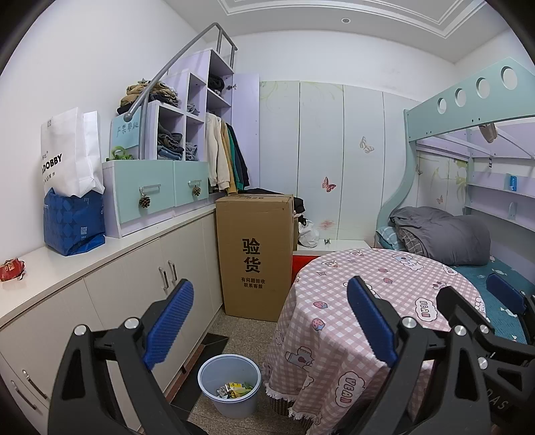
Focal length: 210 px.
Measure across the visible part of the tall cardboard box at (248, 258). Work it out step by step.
Real size ≈ 44.9 cm
Edge pixels: (219, 258), (291, 258)
Apparent size = 291 - 219 = 72 px
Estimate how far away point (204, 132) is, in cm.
122.0
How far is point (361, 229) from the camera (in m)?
1.770
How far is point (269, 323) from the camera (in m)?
1.290
